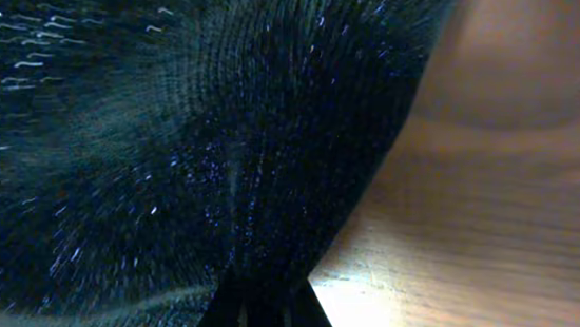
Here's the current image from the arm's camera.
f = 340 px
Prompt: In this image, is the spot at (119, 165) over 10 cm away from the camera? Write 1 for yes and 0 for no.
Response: 1

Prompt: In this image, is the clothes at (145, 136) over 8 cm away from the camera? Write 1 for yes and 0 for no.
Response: 1

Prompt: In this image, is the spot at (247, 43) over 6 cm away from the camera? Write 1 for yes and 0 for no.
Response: 1

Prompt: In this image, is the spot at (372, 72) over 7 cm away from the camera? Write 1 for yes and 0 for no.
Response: 1

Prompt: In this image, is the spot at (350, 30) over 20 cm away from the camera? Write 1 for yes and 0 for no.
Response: 0

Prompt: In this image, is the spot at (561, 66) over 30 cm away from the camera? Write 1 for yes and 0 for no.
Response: 0

